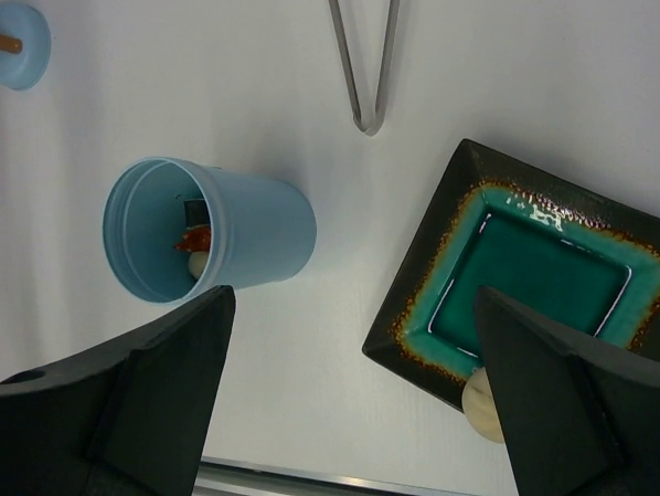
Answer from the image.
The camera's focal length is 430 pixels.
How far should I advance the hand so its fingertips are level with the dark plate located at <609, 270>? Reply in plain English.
114mm in the pointing direction.
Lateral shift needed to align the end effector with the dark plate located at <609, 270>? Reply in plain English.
That's 198mm to the right.
